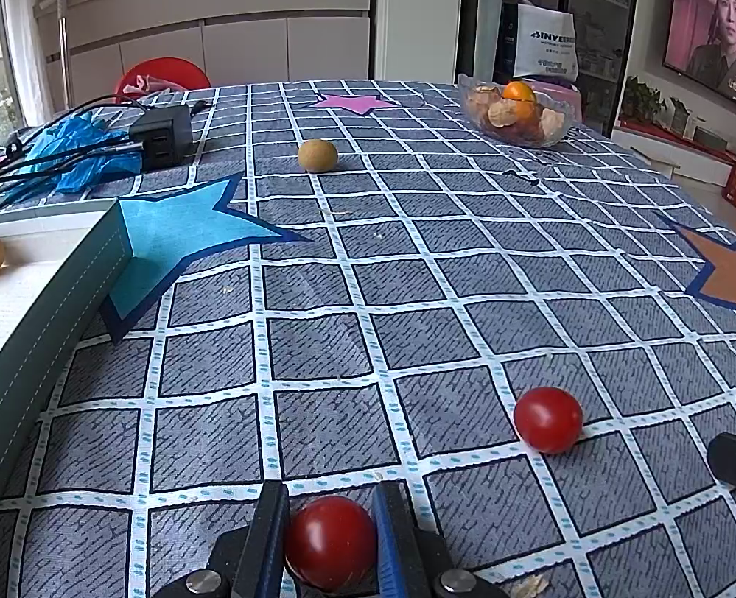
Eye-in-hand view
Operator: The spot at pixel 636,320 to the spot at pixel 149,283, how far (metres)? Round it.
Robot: 0.24 m
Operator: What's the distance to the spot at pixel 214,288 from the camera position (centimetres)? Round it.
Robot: 20 cm
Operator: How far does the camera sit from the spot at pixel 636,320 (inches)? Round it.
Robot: 8 in
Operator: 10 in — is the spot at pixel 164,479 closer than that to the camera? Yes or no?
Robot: yes
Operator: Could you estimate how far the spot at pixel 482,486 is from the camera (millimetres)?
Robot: 126 mm
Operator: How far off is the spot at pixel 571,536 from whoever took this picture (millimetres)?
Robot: 113 mm
